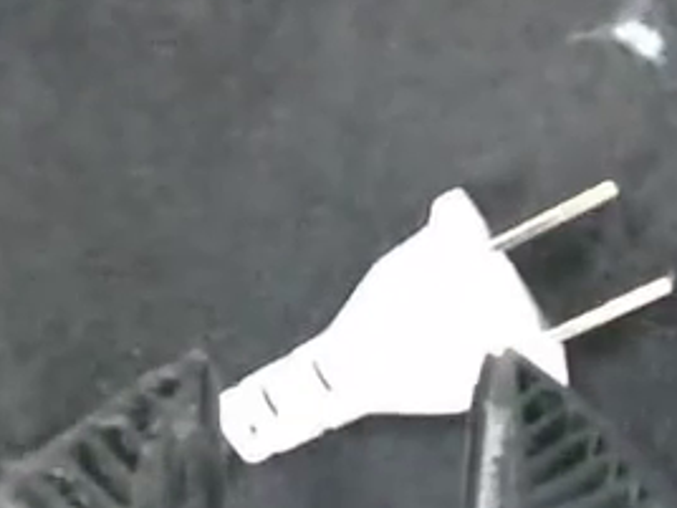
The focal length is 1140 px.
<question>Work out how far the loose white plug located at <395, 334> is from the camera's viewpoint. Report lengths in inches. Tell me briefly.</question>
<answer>It's about 5.1 in away.</answer>
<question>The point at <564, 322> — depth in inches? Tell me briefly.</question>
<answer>Maybe 5.1 in.</answer>
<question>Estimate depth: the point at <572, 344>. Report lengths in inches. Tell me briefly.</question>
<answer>Estimated at 5.1 in.</answer>
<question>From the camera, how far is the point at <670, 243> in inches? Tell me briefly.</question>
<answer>It's roughly 5.0 in from the lens.</answer>
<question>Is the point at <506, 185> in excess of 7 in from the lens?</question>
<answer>No.</answer>
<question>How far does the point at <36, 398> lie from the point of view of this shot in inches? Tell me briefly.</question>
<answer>The point at <36, 398> sits about 5.6 in away.</answer>
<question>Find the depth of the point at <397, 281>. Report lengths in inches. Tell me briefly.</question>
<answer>I'd estimate 5.1 in.</answer>
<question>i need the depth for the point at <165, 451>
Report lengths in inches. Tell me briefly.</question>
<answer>It's roughly 4.4 in from the lens.</answer>
